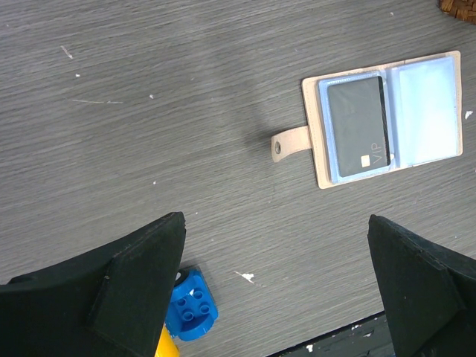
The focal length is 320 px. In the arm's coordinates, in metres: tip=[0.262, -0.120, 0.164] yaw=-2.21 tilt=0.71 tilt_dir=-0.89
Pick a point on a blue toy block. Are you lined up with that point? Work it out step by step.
Blue toy block: at (192, 310)
Going straight down, the gripper lands at: (242, 169)
Gap right in the image ≈ -0.051 m
Gap up in the image ≈ -0.126 m
Image right, in the arm's axes = (cos(yaw), sin(yaw)) = (cos(-2.21), sin(-2.21)) = (-0.597, -0.803)
Image up, in the arm's axes = (-sin(yaw), cos(yaw)) = (0.803, -0.597)
Move = gap right × image right + gap up × image up = -0.051 × (-0.597, -0.803) + (-0.126) × (0.803, -0.597) = (-0.071, 0.116) m
Target = tip + move = (0.262, -0.120) + (-0.071, 0.116) = (0.191, -0.004) m
Length of the move = √((-0.071)² + 0.116²) = 0.136 m
Lined up (within 0.02 m)? 0.136 ≥ 0.02, so no
